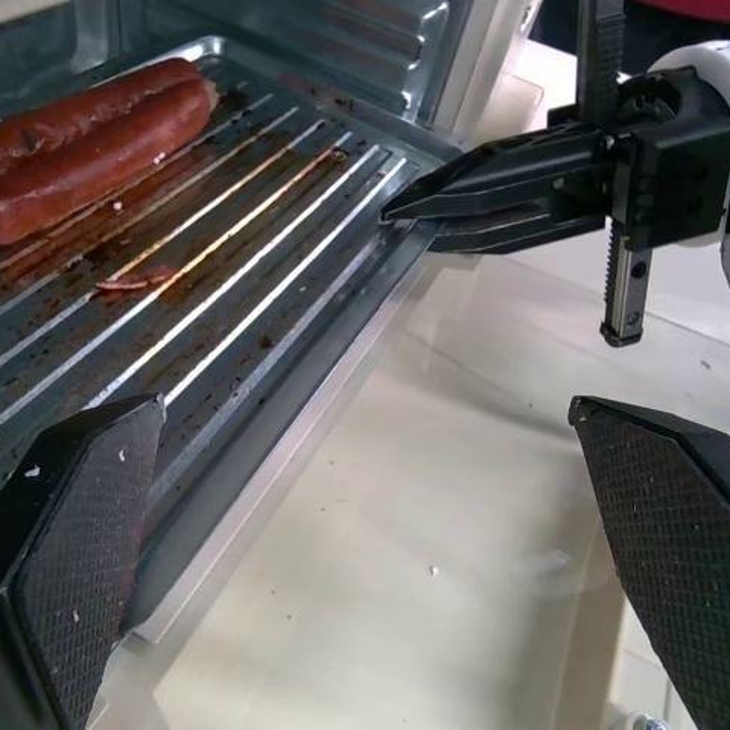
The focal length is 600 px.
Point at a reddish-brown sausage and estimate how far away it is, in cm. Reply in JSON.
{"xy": [31, 198], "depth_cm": 19.2}
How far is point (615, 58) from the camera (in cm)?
17.4
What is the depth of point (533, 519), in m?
0.24
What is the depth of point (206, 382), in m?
0.17
